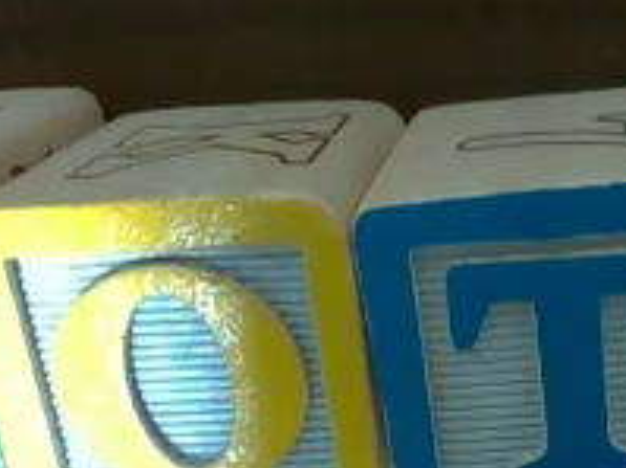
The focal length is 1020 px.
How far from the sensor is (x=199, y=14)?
0.105 metres

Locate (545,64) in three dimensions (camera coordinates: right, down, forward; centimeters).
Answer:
(2.3, -1.7, 9.8)

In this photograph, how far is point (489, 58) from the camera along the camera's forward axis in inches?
3.90

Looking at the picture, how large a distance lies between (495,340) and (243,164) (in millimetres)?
25

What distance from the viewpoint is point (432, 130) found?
9.2cm

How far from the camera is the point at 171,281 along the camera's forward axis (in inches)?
3.13

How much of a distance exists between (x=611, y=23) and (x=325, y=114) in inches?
1.13

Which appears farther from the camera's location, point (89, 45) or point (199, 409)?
point (89, 45)

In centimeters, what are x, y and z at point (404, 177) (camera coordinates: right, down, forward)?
(0.7, -0.4, 7.9)

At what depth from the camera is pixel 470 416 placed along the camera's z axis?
78 mm

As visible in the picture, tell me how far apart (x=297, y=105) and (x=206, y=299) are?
0.099 feet

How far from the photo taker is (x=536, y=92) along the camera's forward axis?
9.9 centimetres

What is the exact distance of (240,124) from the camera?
98mm

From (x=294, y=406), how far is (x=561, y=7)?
0.149ft

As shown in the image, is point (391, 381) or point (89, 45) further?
point (89, 45)

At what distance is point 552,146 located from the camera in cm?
8.0

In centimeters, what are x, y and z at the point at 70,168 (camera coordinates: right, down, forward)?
(-1.9, -0.5, 9.1)

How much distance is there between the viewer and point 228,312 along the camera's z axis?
0.261 feet

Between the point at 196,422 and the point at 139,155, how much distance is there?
0.023m
